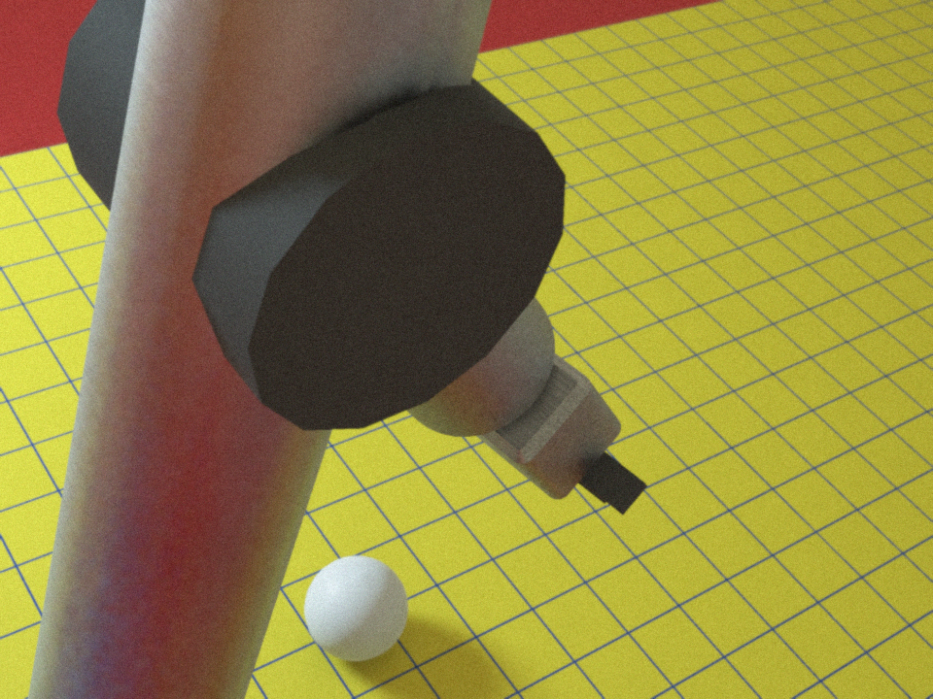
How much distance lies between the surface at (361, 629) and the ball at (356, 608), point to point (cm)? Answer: 1.5 cm
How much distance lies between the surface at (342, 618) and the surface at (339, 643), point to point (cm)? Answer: 1.9 cm
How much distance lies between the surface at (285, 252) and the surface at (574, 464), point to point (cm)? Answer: 23.0 cm
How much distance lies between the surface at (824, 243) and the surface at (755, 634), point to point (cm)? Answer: 54.0 cm
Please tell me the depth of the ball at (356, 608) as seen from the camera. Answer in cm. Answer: 86.6 cm
